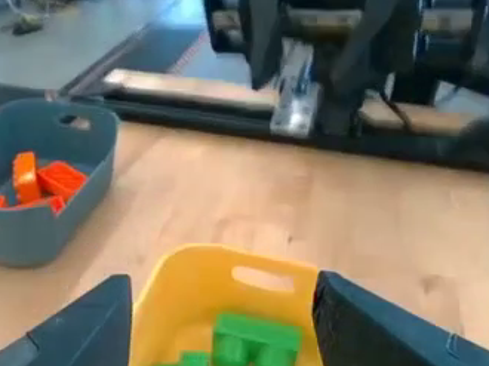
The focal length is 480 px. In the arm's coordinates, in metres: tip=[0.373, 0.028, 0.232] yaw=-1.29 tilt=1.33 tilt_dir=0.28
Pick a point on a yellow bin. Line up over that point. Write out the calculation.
Yellow bin: pixel (205, 264)
Spot straight below the gripper: below the image
Offset right in the image ≈ 0.009 m
Offset up in the image ≈ 0.201 m
Image right, in the arm's axes = (cos(yaw), sin(yaw)) = (cos(-1.29), sin(-1.29)) = (0.277, -0.961)
Image up, in the arm's axes = (-sin(yaw), cos(yaw)) = (0.961, 0.277)
Move = offset right × image right + offset up × image up = 0.009 × (0.277, -0.961) + 0.201 × (0.961, 0.277) = (0.196, 0.047) m
Target = tip + move = (0.373, 0.028) + (0.196, 0.047) = (0.569, 0.075) m
Distance to move = √(0.196² + 0.047²) = 0.202 m
Lined up before the move (within 0.02 m)? 0.202 ≥ 0.02, so no
